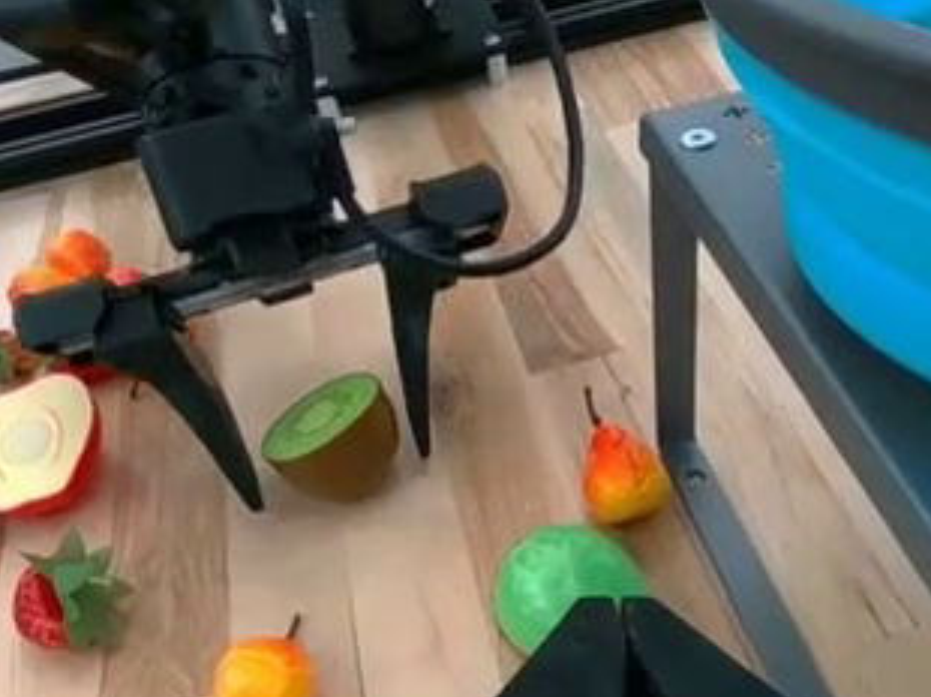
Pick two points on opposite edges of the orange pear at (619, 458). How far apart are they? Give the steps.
True size ≈ 2.6 cm
Edges: (584, 458), (659, 458)
Apparent size = 659 - 584 = 75 px
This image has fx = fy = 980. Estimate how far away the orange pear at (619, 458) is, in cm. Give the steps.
Distance from the camera = focal length × true size / apparent size = 980 × 2.6 / 75 = 34.0 cm
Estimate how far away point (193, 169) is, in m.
0.319
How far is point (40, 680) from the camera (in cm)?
33.9
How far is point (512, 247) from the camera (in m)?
0.482
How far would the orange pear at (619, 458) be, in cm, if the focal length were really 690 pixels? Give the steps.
Distance from the camera = focal length × true size / apparent size = 690 × 2.6 / 75 = 23.9 cm
